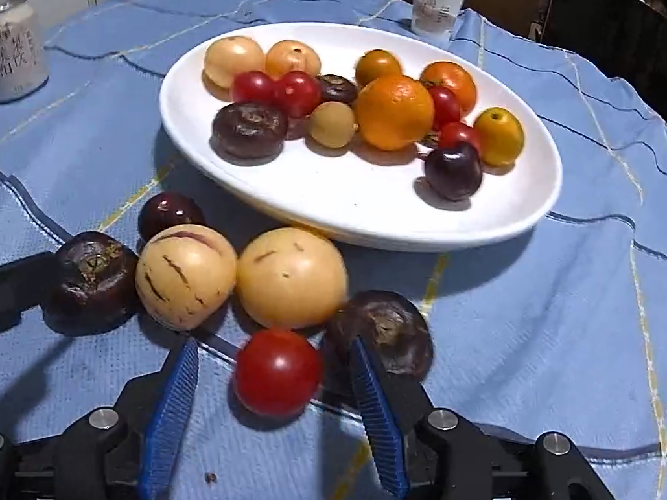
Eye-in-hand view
The breadth of the red tomato at pixel (278, 372) is about 1 inch.
The desk at pixel (597, 320) sits 6 inches from the camera.
As for the white plate at pixel (520, 216) and the red tomato at pixel (278, 372), the farther away is the white plate.
